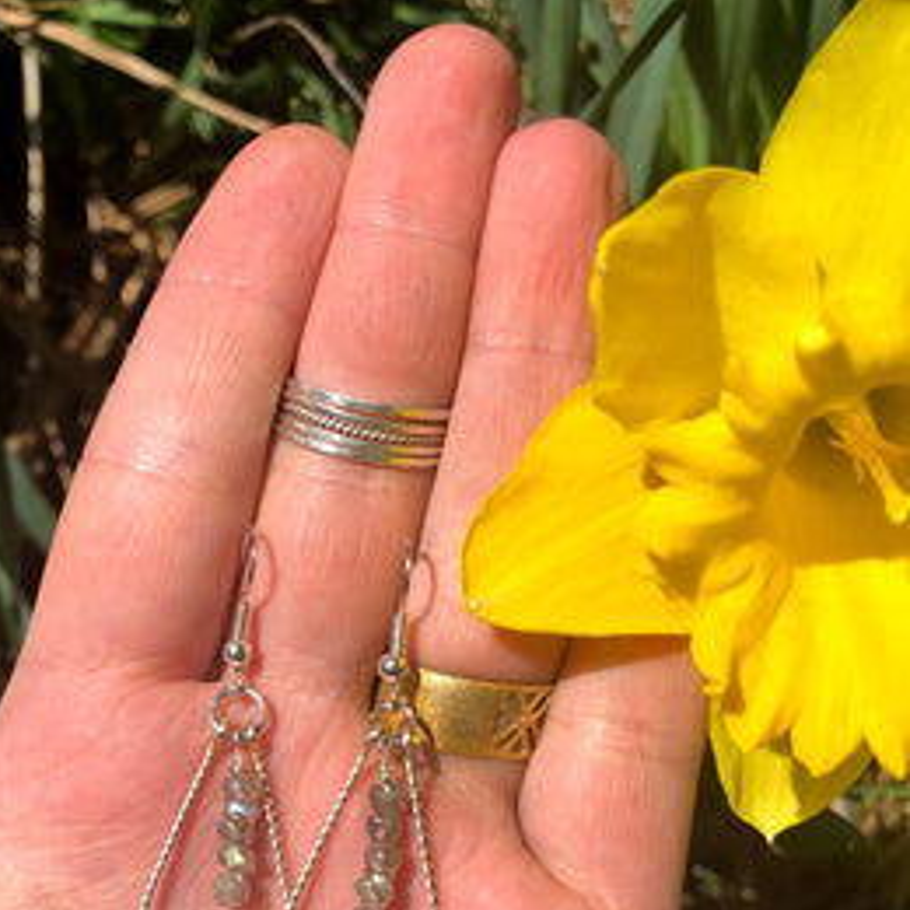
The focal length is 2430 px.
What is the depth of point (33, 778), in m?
0.291
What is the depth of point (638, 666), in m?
0.297
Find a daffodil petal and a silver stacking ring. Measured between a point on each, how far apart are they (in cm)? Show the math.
Daffodil petal: pixel (701, 302), depth ≈ 26.2 cm
Silver stacking ring: pixel (362, 428), depth ≈ 30.4 cm
Offset in the image plane ≈ 3.6 cm
Depth offset = 30.4 - 26.2 = 4.2 cm
Distance = sqrt(offset in the image plane^2 + depth offset^2) = sqrt(3.6^2 + 4.2^2) = 5.5 cm
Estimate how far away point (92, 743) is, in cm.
29.3
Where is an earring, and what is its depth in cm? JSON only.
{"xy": [236, 810], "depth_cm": 29.6}
